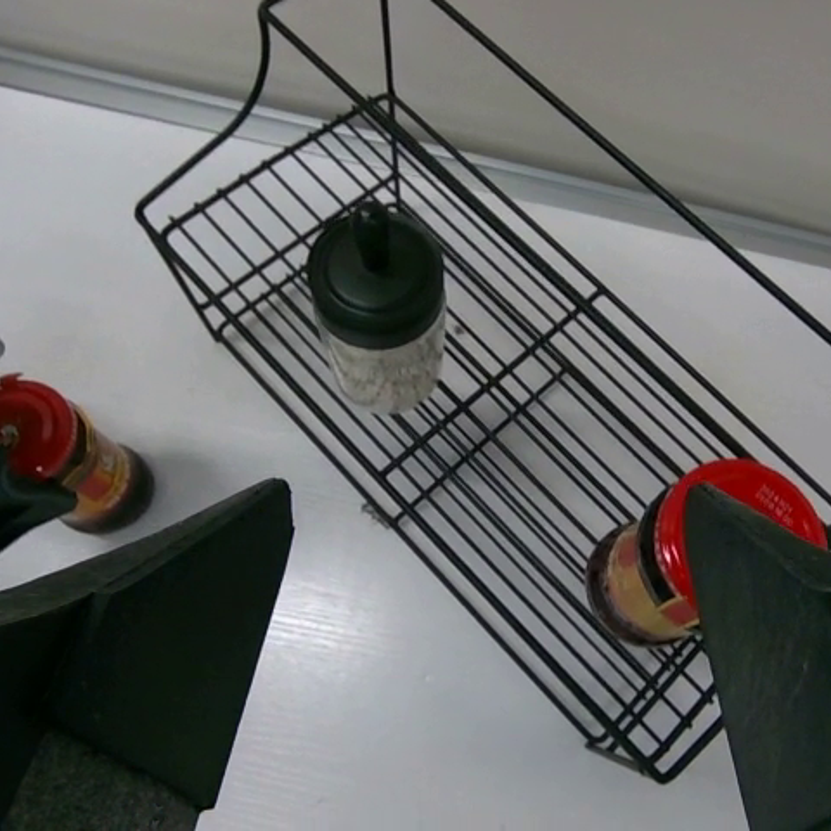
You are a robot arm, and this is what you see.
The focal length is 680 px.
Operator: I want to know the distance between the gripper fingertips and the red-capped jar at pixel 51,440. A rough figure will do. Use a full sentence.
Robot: The gap from the gripper tips to the red-capped jar at pixel 51,440 is around 34 cm.
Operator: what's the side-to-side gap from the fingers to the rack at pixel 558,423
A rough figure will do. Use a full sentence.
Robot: The side-to-side move that centers the gripper on the rack is 4 cm to the right.
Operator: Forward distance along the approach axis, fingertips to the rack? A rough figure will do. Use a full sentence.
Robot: The approach-axis offset between the TCP and the rack is 27 cm.
